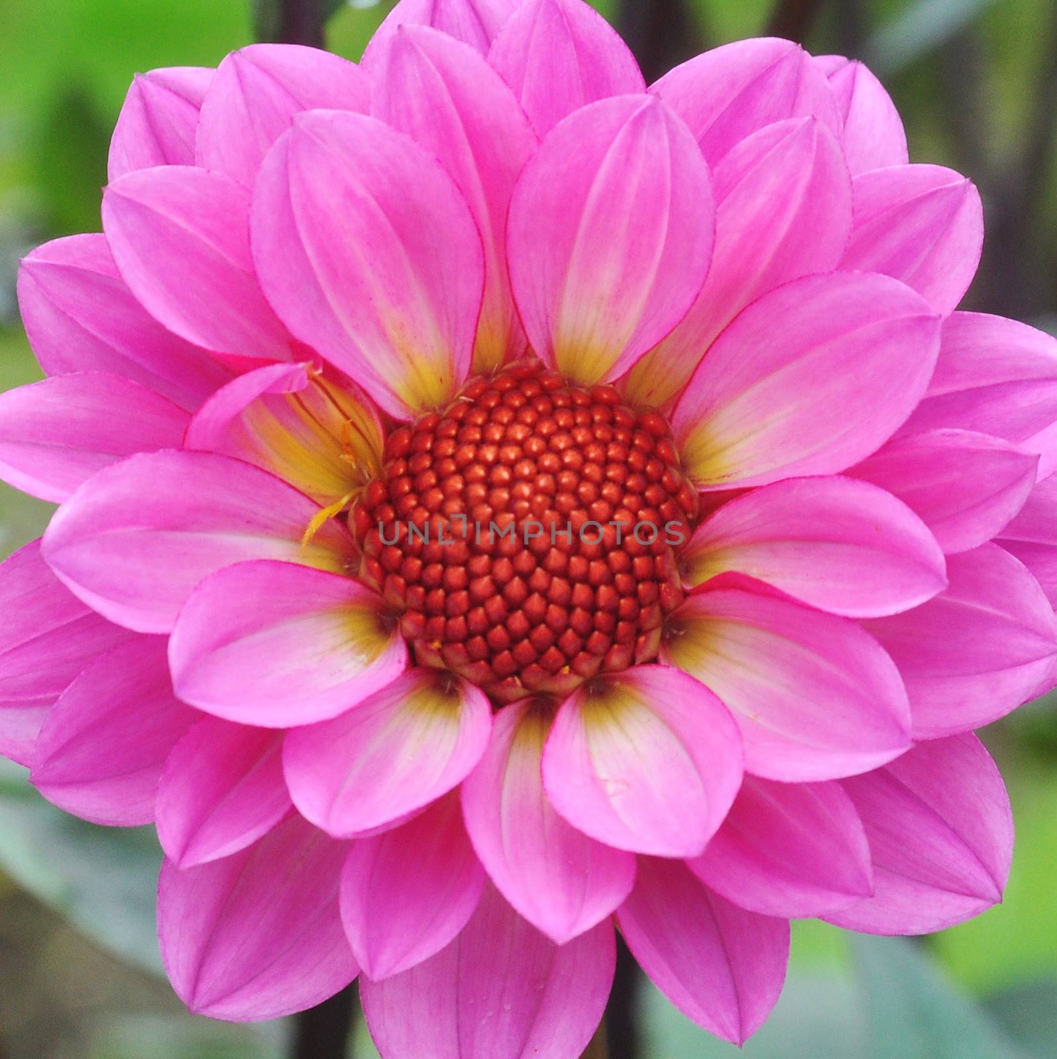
grip width for the textured flower core = 2.8 centimeters.
camera-to-textured flower core distance = 15.5 centimeters.
the pink petal at (467,151) depth from viewpoint = 14.7 centimeters.
